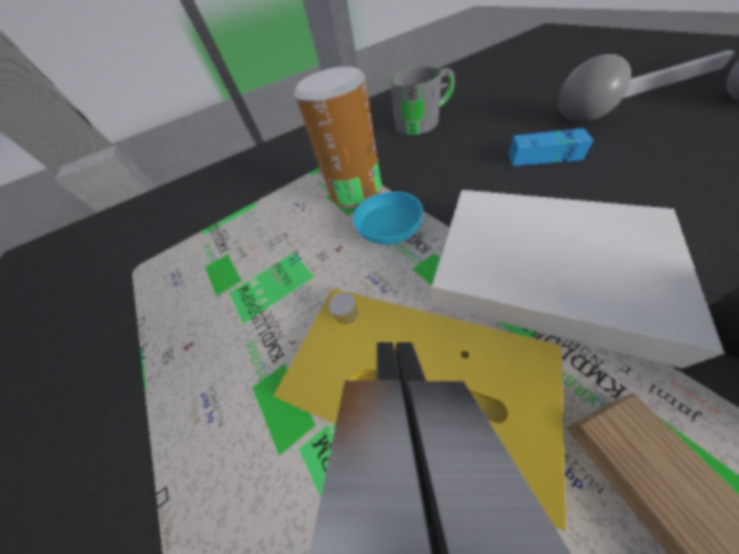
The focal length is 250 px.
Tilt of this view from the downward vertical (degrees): 37 deg
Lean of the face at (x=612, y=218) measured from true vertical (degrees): 90 deg
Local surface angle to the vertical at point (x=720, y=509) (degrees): 90 deg
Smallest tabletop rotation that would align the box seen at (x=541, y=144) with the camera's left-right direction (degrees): 7 deg
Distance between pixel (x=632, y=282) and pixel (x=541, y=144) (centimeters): 19cm
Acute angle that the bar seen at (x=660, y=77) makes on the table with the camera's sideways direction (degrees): 14 deg
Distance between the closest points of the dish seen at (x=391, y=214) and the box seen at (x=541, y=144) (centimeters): 14cm
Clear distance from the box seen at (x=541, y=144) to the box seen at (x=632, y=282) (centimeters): 10cm
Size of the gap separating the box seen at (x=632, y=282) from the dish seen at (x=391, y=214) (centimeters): 3cm
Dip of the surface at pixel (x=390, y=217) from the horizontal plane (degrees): 0 deg
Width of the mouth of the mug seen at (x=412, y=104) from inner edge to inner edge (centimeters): 7cm
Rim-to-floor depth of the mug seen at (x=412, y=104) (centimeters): 6cm
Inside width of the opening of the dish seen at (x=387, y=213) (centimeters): 7cm
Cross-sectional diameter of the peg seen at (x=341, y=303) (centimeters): 2cm
